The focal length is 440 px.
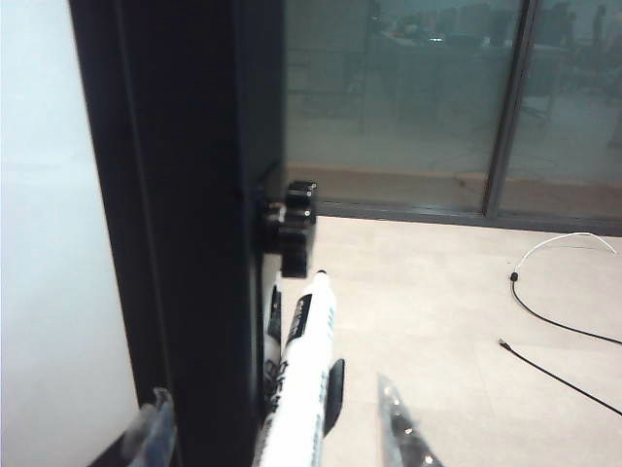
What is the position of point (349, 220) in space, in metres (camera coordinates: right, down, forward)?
(0.167, -0.060, 2.245)

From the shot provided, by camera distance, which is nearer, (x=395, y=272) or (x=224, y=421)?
(x=224, y=421)

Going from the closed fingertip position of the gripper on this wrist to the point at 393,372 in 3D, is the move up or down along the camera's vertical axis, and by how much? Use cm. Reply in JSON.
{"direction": "down", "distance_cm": 37.0}

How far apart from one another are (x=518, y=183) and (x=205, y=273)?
227.4 cm

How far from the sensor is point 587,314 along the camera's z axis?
158.3 centimetres

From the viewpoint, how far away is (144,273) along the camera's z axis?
0.320 feet

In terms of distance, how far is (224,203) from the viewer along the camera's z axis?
0.271 feet

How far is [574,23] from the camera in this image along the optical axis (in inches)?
71.05

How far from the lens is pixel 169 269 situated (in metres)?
0.09

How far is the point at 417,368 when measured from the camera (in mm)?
1309

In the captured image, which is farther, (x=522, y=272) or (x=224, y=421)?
(x=522, y=272)

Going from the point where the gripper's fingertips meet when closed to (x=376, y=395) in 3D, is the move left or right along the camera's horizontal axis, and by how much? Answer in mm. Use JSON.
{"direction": "right", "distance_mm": 173}

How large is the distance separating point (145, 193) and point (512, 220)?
233.3cm

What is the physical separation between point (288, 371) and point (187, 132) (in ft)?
0.23

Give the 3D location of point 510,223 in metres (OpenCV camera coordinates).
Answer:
(0.963, -0.044, 2.200)

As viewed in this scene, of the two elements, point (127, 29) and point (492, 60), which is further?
point (492, 60)

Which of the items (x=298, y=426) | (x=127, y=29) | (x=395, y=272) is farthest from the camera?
(x=395, y=272)

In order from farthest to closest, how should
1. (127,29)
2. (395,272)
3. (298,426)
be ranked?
1. (395,272)
2. (298,426)
3. (127,29)

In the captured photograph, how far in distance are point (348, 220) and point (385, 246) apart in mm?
306

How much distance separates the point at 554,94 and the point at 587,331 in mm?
1034

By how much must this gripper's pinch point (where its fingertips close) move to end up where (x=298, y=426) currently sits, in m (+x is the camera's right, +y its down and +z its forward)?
(0.005, 0.008, 0.008)

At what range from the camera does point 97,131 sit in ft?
0.29

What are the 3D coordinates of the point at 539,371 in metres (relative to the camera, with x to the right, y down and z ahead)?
(0.662, 0.412, 1.317)

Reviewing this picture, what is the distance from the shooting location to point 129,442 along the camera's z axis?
81 mm

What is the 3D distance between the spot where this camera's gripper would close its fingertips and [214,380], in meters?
0.02

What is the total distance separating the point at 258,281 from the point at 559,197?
2.37 meters

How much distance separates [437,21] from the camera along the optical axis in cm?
184.3
